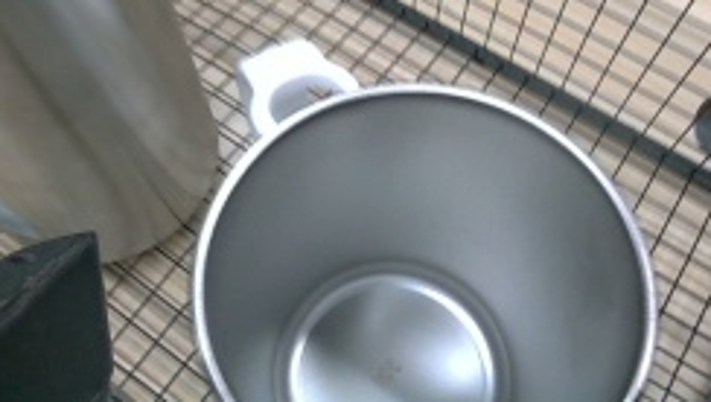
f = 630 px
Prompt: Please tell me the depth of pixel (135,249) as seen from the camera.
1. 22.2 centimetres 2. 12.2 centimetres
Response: 1

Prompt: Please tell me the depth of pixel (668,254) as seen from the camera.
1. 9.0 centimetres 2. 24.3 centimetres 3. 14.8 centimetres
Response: 2

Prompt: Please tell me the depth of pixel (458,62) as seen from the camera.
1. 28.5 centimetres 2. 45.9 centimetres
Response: 1

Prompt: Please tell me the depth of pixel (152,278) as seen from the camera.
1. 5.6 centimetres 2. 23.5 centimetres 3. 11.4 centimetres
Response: 2

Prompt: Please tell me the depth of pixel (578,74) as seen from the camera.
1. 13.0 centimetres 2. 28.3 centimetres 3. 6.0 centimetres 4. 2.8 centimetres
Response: 2

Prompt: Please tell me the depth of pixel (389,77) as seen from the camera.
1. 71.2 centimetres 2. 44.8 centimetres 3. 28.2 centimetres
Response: 3

